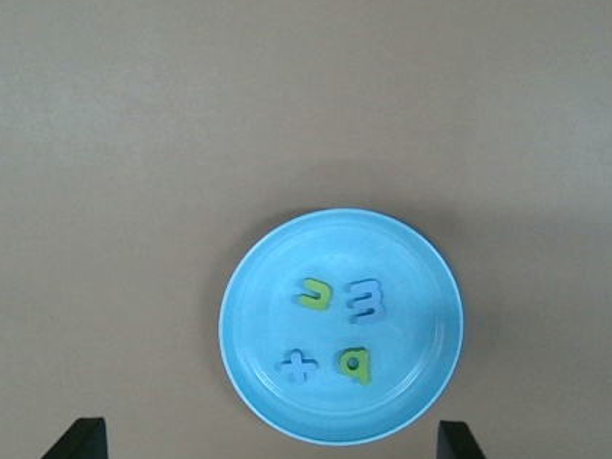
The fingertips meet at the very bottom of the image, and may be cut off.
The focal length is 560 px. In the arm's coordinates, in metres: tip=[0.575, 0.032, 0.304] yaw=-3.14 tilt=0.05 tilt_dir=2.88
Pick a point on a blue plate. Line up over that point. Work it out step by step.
Blue plate: at (342, 317)
Where the gripper would land: (275, 278)
Gap right in the picture ~ 0.056 m
Gap up in the picture ~ -0.035 m
Picture right, in the arm's axes = (cos(yaw), sin(yaw)) = (cos(-3.14), sin(-3.14)) = (-1.000, -0.002)
Picture up, in the arm's axes = (-sin(yaw), cos(yaw)) = (0.002, -1.000)
Move = gap right * picture right + gap up * picture up = 0.056 * (-1.000, -0.002) + (-0.035) * (0.002, -1.000) = (-0.056, 0.035) m
Target = tip + move = (0.575, 0.032) + (-0.056, 0.035) = (0.519, 0.067) m
Length of the move = sqrt((-0.056)**2 + 0.035**2) = 0.066 m
Lined up already (within 0.02 m)? 0.066 >= 0.02, so no
